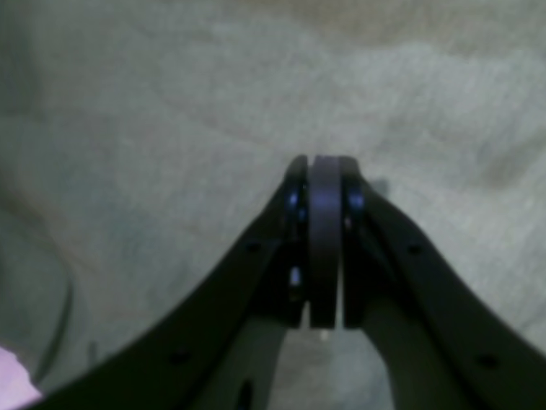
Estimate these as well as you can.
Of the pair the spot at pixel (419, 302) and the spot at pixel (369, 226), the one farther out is the spot at pixel (369, 226).
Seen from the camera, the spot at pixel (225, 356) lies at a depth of 5.9 cm.
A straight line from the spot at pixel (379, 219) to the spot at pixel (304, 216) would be 1.8 cm long.
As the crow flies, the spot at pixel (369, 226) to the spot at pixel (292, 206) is 1.9 cm.
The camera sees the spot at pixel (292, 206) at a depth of 9.3 cm.
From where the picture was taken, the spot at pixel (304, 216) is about 9.3 cm away.
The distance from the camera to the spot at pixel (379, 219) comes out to 8.7 cm.
